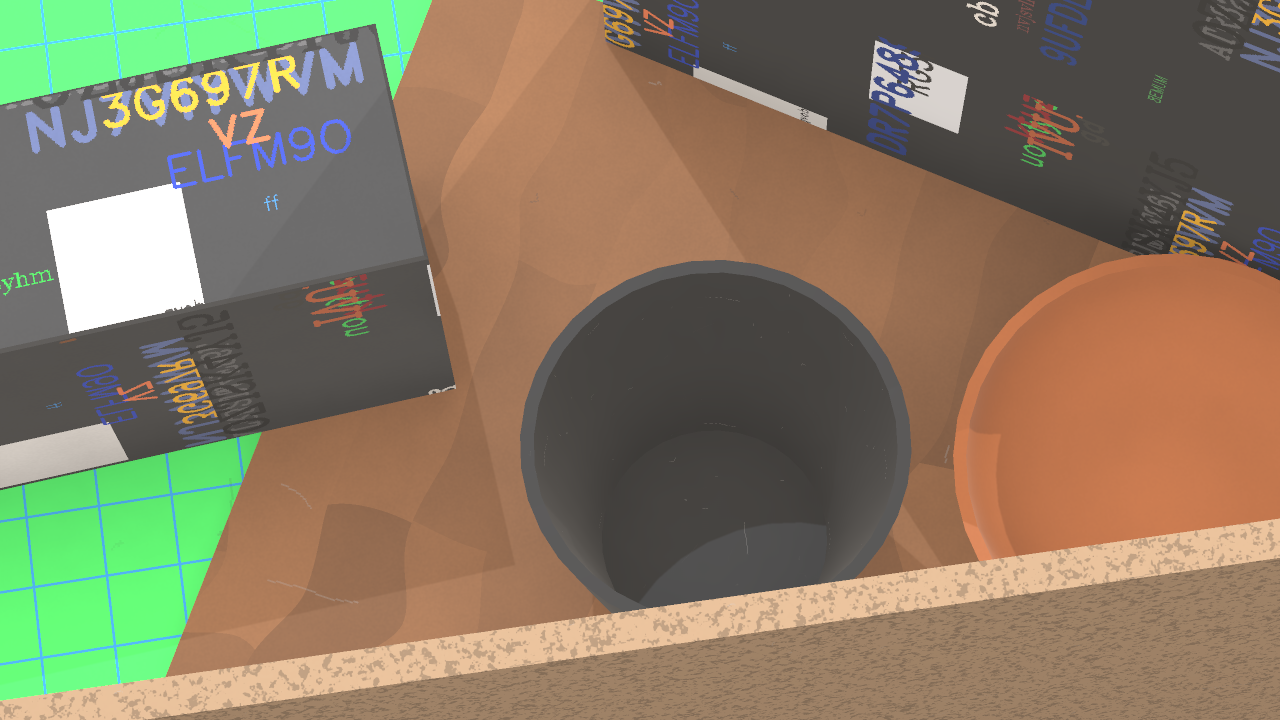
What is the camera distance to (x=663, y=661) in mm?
611

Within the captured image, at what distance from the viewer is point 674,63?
0.87 meters

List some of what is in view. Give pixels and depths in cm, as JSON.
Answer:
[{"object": "bowl", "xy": [1125, 409], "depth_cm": 83.9}]

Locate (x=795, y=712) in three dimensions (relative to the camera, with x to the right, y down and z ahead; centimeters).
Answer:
(3.0, 6.7, 66.4)

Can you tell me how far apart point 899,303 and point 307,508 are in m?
0.15

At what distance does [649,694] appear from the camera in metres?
0.63

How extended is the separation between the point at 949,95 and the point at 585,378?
0.366 ft

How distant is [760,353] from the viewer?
2.628 ft

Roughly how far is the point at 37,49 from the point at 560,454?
0.19 metres

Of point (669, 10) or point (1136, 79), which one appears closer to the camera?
point (1136, 79)

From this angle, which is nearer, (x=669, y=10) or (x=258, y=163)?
(x=258, y=163)

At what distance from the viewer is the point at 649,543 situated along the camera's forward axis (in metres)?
0.83

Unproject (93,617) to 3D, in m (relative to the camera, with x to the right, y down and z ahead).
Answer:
(-0.130, 0.061, 0.832)

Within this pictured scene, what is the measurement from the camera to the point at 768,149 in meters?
0.87

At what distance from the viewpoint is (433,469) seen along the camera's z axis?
84.1 centimetres

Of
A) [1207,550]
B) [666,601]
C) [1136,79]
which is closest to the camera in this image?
[1207,550]

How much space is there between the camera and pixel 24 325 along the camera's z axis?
0.76 metres

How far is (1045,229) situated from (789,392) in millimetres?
90
